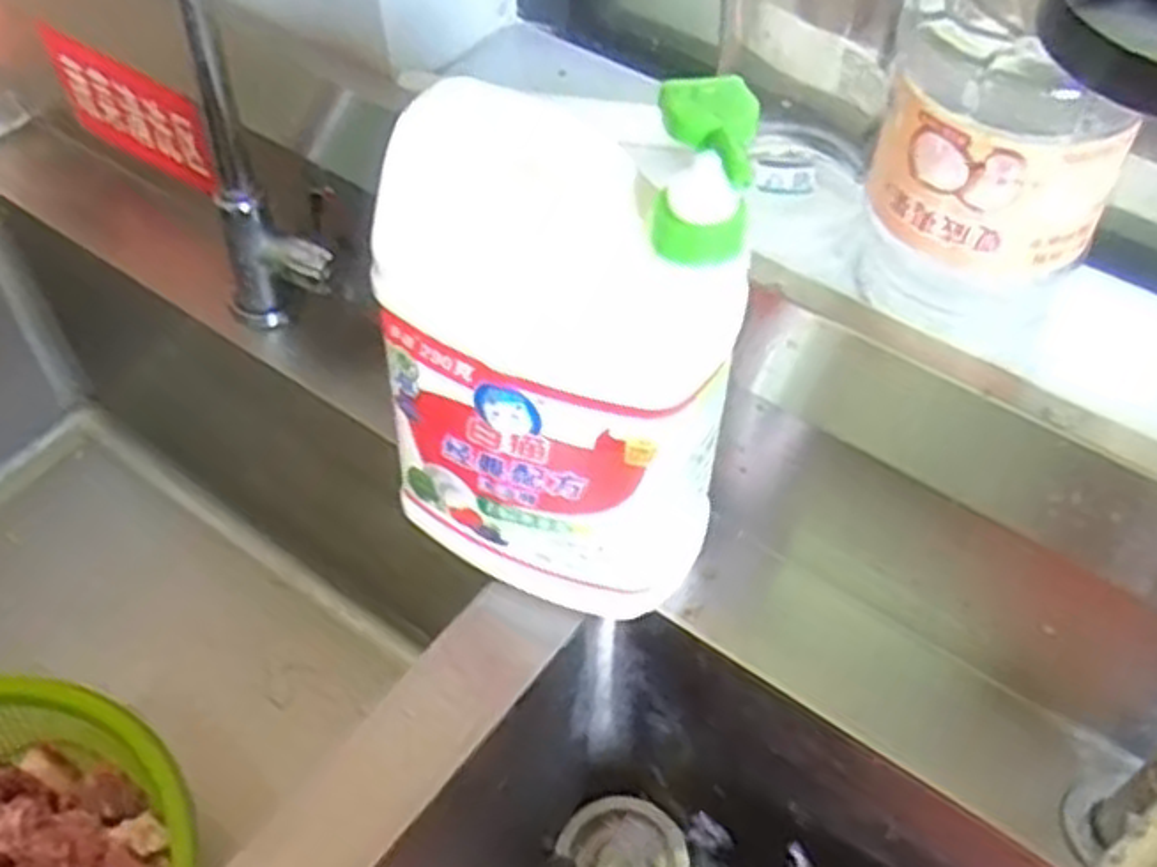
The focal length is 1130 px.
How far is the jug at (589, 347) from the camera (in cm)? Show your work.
Endpoints: (556, 105), (560, 606)
Actual span ≈ 20.5 cm
Span in pixels = √((560 - 556)² + (606 - 105)²) = 501 px
Distance from the camera = focal length · actual span / span in pixels = 1130 · 20.5 / 501 = 46.2 cm
